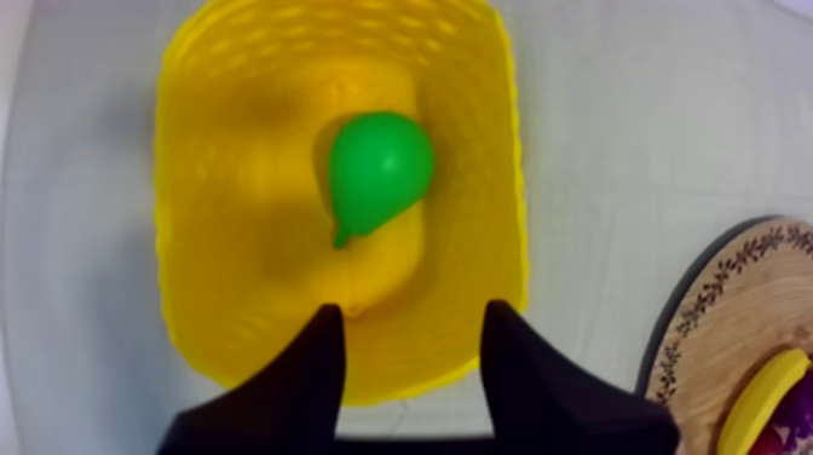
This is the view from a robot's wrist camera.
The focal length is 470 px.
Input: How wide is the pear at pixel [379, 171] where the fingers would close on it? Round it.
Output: Measured across, the pear at pixel [379, 171] comes to 0.07 meters.
